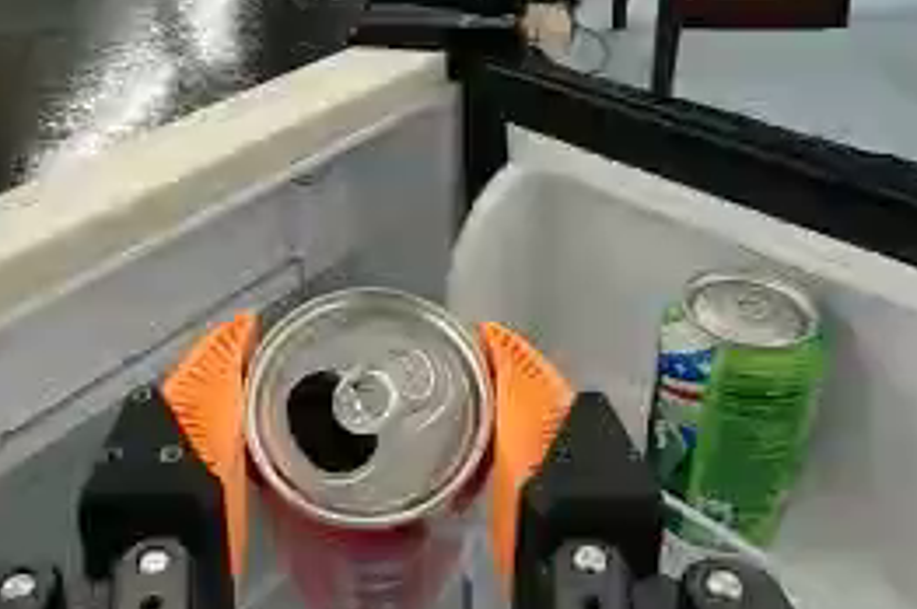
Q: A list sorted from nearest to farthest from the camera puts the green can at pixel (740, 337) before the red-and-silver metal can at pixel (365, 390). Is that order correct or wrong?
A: wrong
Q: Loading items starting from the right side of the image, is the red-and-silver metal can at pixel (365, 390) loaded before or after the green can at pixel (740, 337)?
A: after
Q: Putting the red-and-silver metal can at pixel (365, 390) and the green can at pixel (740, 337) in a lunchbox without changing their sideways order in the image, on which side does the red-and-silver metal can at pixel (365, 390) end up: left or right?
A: left
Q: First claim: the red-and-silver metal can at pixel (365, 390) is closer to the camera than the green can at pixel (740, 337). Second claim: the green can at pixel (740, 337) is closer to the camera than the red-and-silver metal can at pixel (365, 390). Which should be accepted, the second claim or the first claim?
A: the first claim
